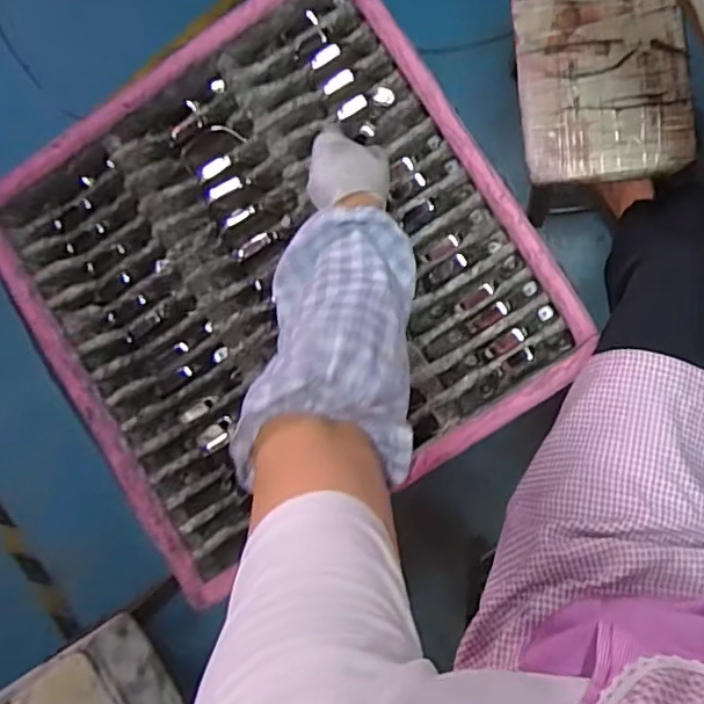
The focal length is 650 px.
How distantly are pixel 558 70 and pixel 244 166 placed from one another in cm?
42.5

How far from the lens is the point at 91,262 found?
33.82 inches

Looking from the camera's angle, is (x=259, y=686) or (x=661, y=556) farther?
(x=661, y=556)

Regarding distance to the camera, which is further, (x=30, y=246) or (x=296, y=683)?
(x=30, y=246)

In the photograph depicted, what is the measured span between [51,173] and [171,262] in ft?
0.616

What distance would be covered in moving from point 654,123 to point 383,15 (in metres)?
0.372

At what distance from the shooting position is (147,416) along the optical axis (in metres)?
0.836

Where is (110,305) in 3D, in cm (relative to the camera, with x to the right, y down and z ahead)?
(-28.5, -6.3, 85.7)

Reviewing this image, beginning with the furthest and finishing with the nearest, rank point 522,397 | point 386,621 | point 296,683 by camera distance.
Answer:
point 522,397
point 386,621
point 296,683

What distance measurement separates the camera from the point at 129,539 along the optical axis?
58.10 inches

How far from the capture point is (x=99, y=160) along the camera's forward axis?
838 millimetres

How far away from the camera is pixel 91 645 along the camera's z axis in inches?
33.49

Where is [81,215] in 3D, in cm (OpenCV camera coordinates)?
(-32.9, -17.7, 87.2)

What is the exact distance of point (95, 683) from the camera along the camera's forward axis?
814mm

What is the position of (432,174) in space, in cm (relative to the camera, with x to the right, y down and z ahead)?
(9.5, -20.9, 74.4)

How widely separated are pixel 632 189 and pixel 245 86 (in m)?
0.600

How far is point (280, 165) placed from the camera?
0.786m

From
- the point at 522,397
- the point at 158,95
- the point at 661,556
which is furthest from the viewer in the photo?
the point at 158,95

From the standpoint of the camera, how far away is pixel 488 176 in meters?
0.685

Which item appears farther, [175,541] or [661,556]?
[175,541]

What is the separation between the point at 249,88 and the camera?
0.770 m

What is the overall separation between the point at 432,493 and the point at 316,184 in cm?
73.9
